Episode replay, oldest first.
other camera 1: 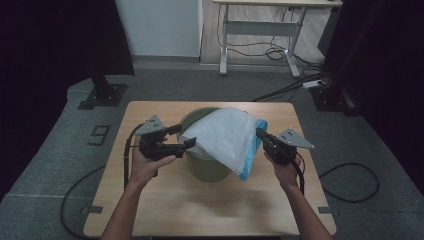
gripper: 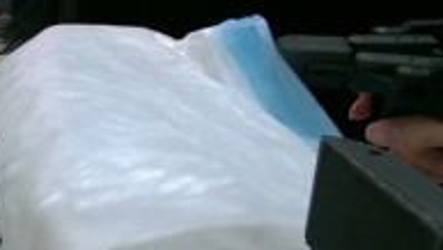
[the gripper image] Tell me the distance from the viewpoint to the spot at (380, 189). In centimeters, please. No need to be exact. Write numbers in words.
nine centimetres
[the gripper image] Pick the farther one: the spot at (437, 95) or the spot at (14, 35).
the spot at (14, 35)
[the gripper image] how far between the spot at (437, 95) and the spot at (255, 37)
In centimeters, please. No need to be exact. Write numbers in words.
ten centimetres
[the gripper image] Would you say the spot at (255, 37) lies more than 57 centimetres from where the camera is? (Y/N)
N
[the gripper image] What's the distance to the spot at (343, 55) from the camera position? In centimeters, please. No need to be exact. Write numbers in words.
thirty centimetres
